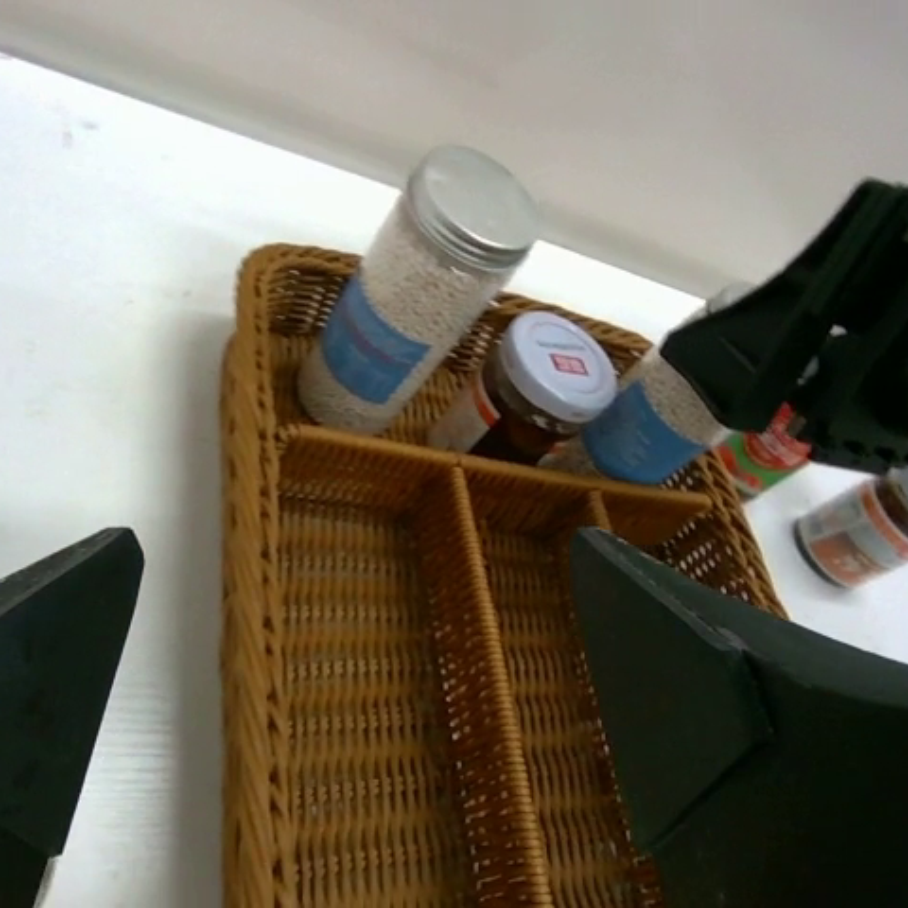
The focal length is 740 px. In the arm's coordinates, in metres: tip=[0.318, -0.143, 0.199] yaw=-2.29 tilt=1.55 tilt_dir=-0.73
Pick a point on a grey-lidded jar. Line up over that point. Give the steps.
Grey-lidded jar: at (456, 235)
Spot straight below the gripper: (159, 776)
Offset right in the image ≈ 0.052 m
Offset up in the image ≈ 0.168 m
Image right, in the arm's axes = (cos(yaw), sin(yaw)) = (cos(-2.29), sin(-2.29)) = (-0.659, -0.752)
Image up, in the arm's axes = (-sin(yaw), cos(yaw)) = (0.752, -0.659)
Move = offset right × image right + offset up × image up = 0.052 × (-0.659, -0.752) + 0.168 × (0.752, -0.659) = (0.092, -0.150) m
Target = tip + move = (0.318, -0.143) + (0.092, -0.150) = (0.410, -0.293) m
Distance to move = √(0.092² + (-0.150)²) = 0.176 m
Lined up before moving (within 0.02 m)? 0.176 ≥ 0.02, so no
